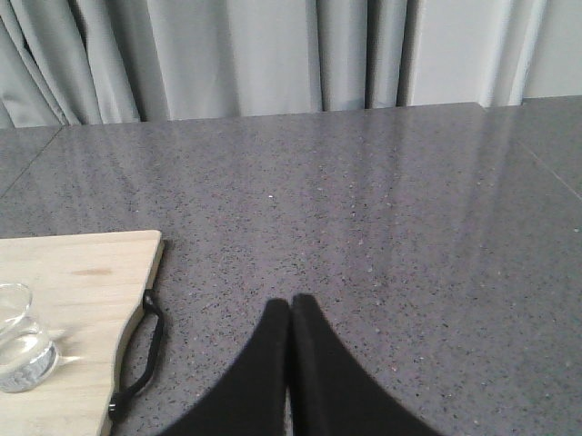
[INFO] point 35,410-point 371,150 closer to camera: point 35,410
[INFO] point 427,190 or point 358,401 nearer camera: point 358,401
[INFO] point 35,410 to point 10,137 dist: 533mm
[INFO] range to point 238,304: 386mm
